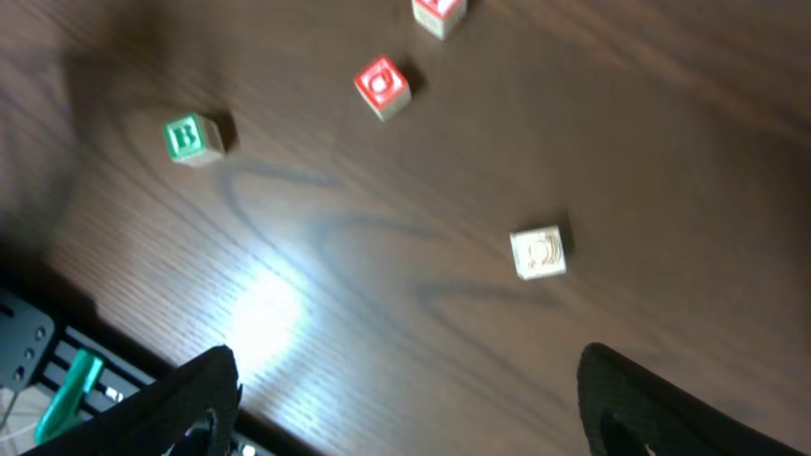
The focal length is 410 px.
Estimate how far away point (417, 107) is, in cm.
32.5
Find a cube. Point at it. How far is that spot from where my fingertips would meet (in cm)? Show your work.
Where the fingertips would meet: pixel (400, 376), depth ≈ 9.5 cm
Cube: pixel (382, 84), depth ≈ 29.8 cm
Forward = object depth − fingertip depth = 29.8 − 9.5 = 20.3 cm
Right of the fingertips ≈ -1.4 cm
Down from the fingertips ≈ -13.8 cm
Distance = √(forward² + right² + down²) = √(20.3² + (-1.4)² + (-13.8)²) = 24.6 cm
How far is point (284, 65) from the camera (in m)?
0.337
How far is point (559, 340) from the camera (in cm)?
31.1
